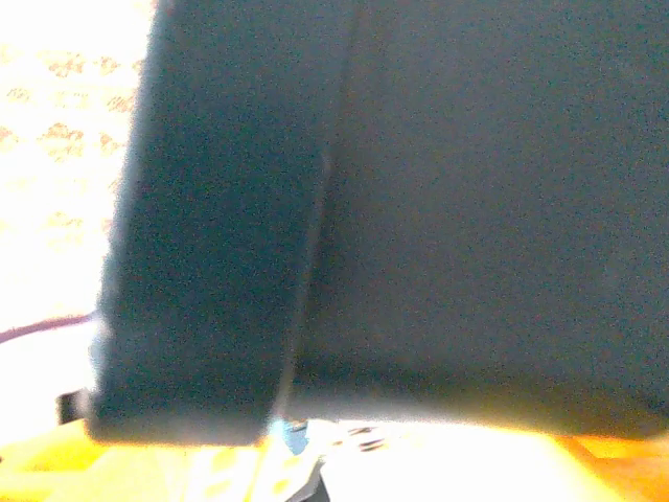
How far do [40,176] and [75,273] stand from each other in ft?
0.524

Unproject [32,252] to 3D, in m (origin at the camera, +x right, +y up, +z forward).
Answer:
(-0.460, -0.003, 0.610)

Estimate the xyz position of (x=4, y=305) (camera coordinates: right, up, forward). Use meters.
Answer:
(-0.487, -0.081, 0.590)

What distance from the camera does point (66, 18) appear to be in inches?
24.65

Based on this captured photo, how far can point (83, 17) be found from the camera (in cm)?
63.0

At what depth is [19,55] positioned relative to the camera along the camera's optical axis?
2.069 feet

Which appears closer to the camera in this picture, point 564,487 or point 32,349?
point 564,487

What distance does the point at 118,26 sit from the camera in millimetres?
652

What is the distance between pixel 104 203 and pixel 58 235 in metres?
0.082

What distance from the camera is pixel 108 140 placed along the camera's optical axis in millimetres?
662

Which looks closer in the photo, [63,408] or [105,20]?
[63,408]

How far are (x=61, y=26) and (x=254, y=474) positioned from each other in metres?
0.778

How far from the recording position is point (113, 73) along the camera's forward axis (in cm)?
67.5

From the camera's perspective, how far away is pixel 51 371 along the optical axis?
1.966 feet

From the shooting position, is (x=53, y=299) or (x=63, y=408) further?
(x=53, y=299)

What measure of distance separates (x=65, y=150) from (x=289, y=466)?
2.292 ft

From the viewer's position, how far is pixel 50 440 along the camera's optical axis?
0.068 metres

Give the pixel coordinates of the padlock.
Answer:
[295, 433]
